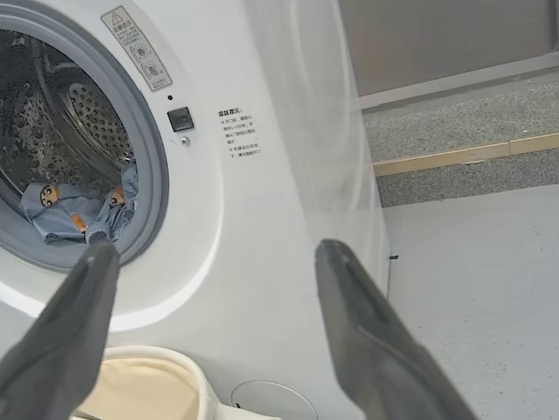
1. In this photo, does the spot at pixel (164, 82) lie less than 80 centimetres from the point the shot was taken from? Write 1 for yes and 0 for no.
1
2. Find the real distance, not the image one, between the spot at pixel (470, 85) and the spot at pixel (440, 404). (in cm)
136.1 centimetres.
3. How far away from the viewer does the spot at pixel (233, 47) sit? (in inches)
16.3 inches.
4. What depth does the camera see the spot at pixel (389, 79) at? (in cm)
134.7 centimetres.
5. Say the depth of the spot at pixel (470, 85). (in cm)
130.9 centimetres.
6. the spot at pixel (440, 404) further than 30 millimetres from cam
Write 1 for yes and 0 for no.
1
